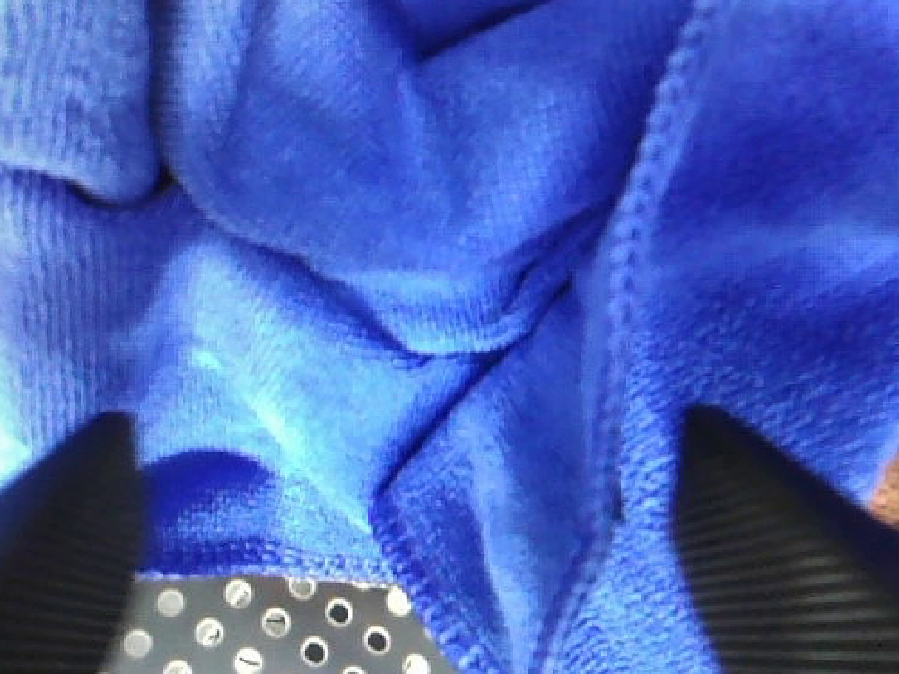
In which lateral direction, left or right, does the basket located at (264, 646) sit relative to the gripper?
left
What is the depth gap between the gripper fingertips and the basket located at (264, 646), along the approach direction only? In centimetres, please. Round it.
4 centimetres
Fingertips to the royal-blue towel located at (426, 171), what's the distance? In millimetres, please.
42 millimetres
